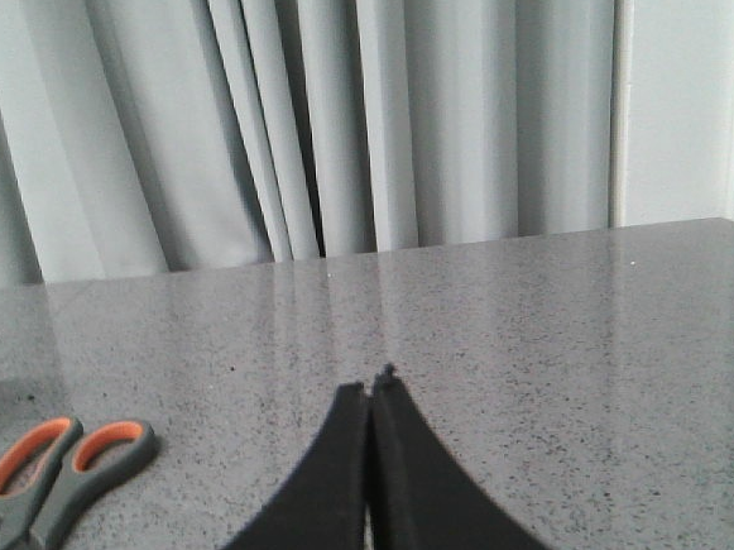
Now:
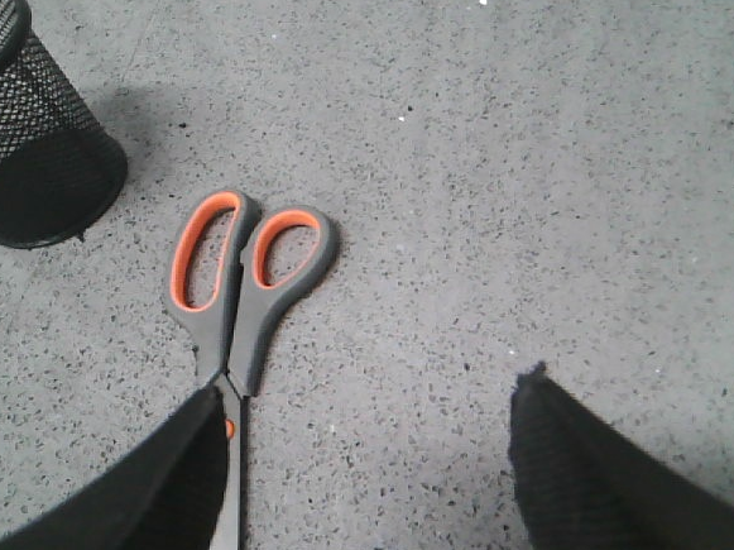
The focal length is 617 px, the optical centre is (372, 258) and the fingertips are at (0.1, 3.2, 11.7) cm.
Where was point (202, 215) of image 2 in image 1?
[31, 438]
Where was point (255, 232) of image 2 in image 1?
[81, 439]
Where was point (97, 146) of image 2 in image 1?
out of view
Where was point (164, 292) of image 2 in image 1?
out of view
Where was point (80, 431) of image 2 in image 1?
out of view
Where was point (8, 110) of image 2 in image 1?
out of view
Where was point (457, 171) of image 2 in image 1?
[267, 396]
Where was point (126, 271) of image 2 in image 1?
out of view
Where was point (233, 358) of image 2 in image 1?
[37, 524]
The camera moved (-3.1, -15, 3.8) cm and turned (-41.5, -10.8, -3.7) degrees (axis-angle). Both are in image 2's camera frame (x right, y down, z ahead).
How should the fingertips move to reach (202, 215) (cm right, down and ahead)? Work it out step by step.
Same point in image 1: (31, 438)
Lens distortion: small
With the camera's turn undone = (31, 438) rotated by (41.5, 10.8, 3.7) degrees = (160, -49)
Parallax in y = -49 - 215 = -264 px
Pixels from centre = -49 - 258 = -307 px
Depth = (focal length * move down - pixels from centre * move ahead) / parallax = (617 * (-15) - (-307) * 3.8) / (-264) = (-9255 - (-1166.6)) / (-264) = -8088.4 / (-264) = 30.6 cm
Right of the camera = (x - centre x) * depth / focal length = (202 - 372) * 30.6 / 617 = -8.4 cm
Down from the camera = (y - centre y) * depth / focal length = (215 - 258) * 30.6 / 617 = -2.1 cm
From the fingertips = (right, down, depth) - fingertips = (-8.4, -2.1, 30.6) - (0.1, 3.2, 11.7) = (-8.5, -5.3, 18.9) cm
Is that point where the fingertips would close? no
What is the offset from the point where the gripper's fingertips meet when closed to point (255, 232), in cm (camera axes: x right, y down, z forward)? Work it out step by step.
Same point in image 1: (81, 439)
Lens distortion: small
With the camera's turn undone = (81, 439) rotated by (41.5, 10.8, 3.7) degrees = (207, -46)
Parallax in y = -46 - 232 = -278 px
Pixels from centre = -46 - 258 = -304 px
Depth = (focal length * move down - pixels from centre * move ahead) / parallax = (617 * (-15) - (-304) * 3.8) / (-278) = (-9255 - (-1155.2)) / (-278) = -8099.8 / (-278) = 29.1 cm
Right of the camera = (x - centre x) * depth / focal length = (255 - 372) * 29.1 / 617 = -5.5 cm
Down from the camera = (y - centre y) * depth / focal length = (232 - 258) * 29.1 / 617 = -1.2 cm
From the fingertips = (right, down, depth) - fingertips = (-5.5, -1.2, 29.1) - (0.1, 3.2, 11.7) = (-5.6, -4.4, 17.4) cm
Is that point where the fingertips would close? no
